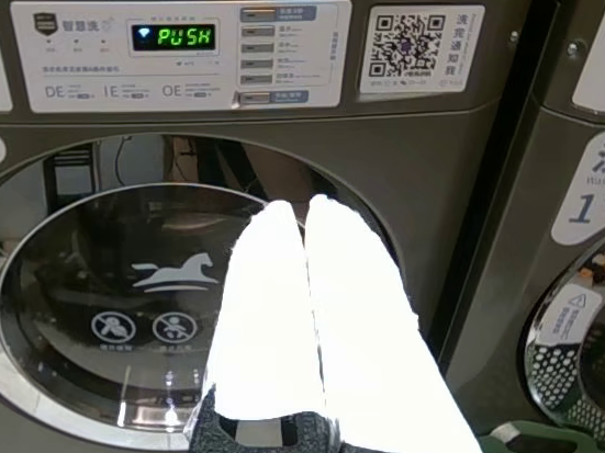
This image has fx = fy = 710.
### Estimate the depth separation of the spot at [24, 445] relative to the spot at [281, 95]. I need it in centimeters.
Close to 34.4 cm.

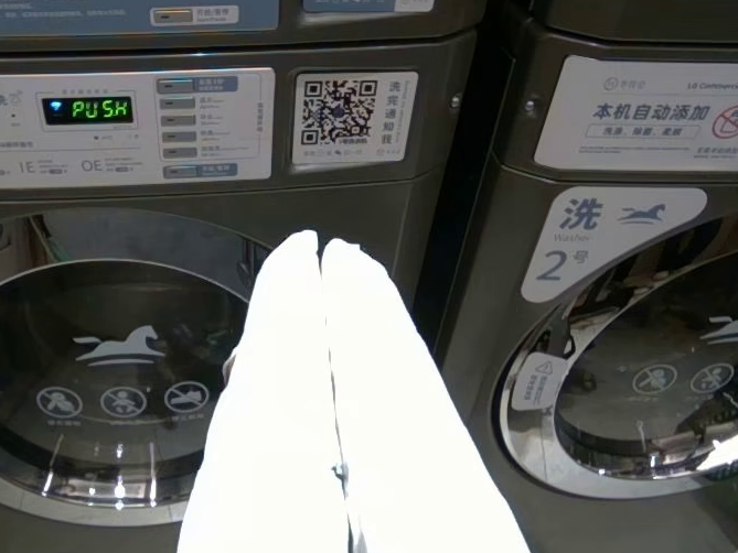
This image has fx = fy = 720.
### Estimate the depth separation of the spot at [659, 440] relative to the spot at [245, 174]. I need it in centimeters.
Close to 43.3 cm.

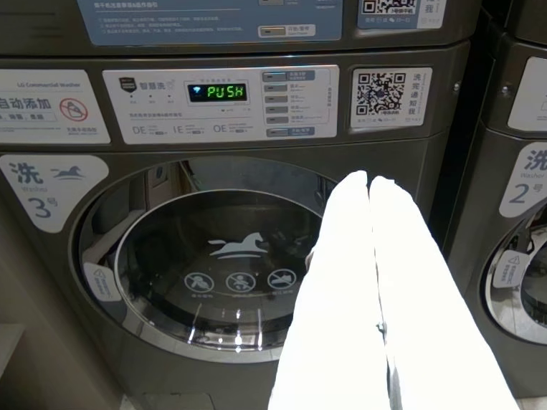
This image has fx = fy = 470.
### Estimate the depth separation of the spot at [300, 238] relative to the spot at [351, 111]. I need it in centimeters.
Close to 17.8 cm.

